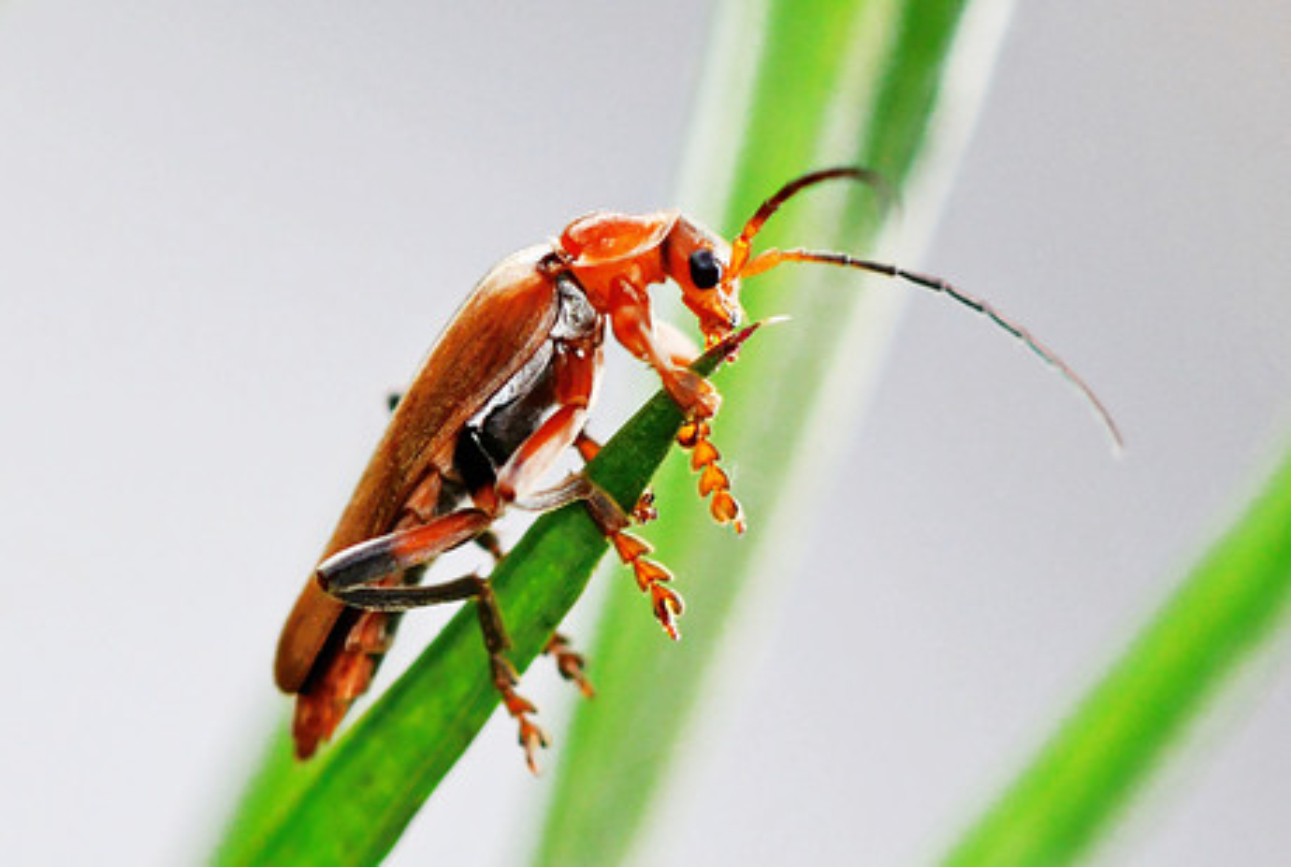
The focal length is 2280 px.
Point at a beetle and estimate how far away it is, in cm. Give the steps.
Location: (537, 419)
Opposite edges: (276, 663), (848, 166)
Apparent size = √((848 - 276)² + (663 - 166)²) = 758 px
Real size ≈ 1.4 cm
Distance from the camera = focal length · real size / apparent size = 2280 · 1.4 / 758 = 4.2 cm
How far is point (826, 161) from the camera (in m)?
0.03
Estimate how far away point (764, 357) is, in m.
0.03
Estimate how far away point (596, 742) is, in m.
0.03
